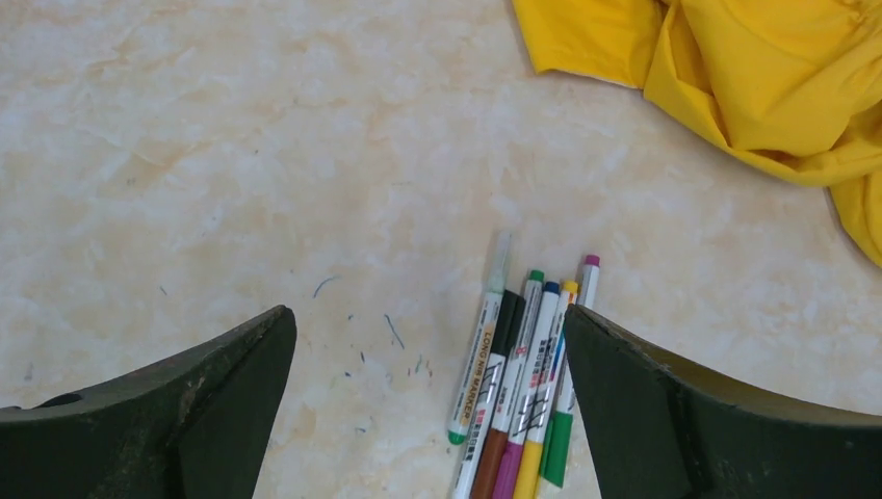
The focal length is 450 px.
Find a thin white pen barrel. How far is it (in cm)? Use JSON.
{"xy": [513, 376], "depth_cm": 26.9}
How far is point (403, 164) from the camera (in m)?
0.313
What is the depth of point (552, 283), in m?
0.286
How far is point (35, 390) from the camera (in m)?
0.274
